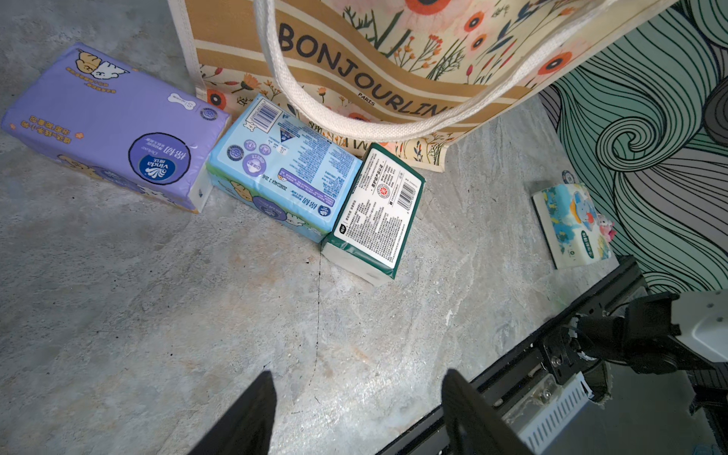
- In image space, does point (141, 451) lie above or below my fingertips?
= Below
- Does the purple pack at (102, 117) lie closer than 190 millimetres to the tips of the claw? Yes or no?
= No
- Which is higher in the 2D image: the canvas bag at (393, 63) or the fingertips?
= The canvas bag at (393, 63)
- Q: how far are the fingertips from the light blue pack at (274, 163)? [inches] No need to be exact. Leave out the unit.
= 9
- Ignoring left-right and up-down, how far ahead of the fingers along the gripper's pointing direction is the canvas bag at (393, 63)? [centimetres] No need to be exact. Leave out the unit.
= 20
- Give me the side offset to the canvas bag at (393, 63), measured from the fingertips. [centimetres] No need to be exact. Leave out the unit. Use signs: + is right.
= +3
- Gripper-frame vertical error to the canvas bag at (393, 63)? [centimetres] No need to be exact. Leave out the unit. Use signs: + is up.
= +11
